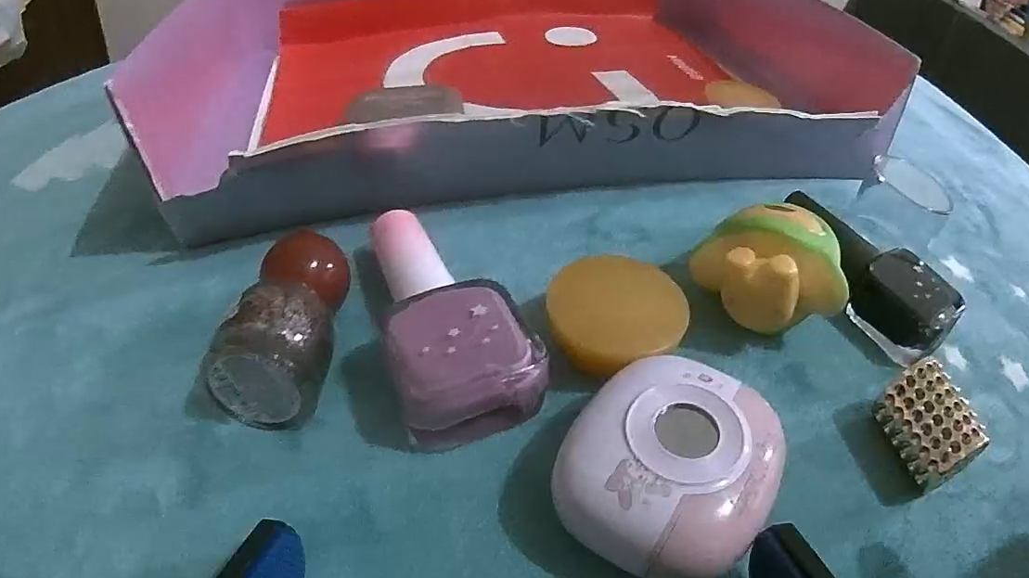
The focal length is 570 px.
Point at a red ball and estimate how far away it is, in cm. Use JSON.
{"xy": [303, 255], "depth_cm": 14.5}
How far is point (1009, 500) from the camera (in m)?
0.126
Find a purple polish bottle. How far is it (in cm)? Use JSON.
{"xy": [469, 368], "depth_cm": 12.8}
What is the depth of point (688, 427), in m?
0.113
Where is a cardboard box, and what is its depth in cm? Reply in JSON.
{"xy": [200, 96], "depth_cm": 19.2}
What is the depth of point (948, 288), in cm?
15.6
